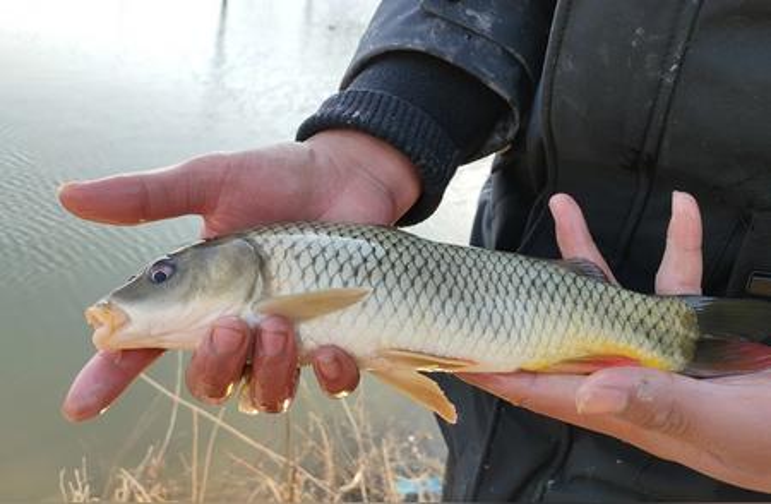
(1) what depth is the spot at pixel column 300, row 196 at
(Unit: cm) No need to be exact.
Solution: 67 cm
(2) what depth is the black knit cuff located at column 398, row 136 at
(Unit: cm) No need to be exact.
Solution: 69 cm
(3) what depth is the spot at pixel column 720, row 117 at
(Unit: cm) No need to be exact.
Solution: 64 cm
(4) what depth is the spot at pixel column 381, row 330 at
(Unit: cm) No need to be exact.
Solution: 63 cm
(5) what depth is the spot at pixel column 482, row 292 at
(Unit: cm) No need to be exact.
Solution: 66 cm
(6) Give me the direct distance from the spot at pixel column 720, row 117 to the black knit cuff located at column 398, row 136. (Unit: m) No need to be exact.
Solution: 0.15 m
